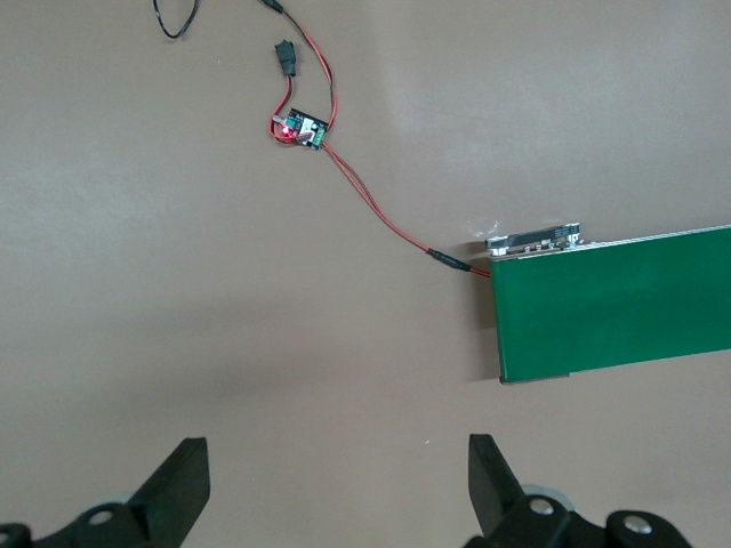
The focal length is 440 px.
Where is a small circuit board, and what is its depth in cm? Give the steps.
Pixel: (305, 126)
Endpoints: (284, 120), (322, 138)
Span in the image = sqrt((322 - 284)^2 + (138 - 120)^2) = 42 px
Actual span ≈ 5.1 cm
Depth = focal length * actual span / span in the image = 440 * 5.1 / 42 = 53.4 cm
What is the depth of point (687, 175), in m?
0.565
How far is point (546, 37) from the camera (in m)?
0.536
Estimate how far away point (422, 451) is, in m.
0.620
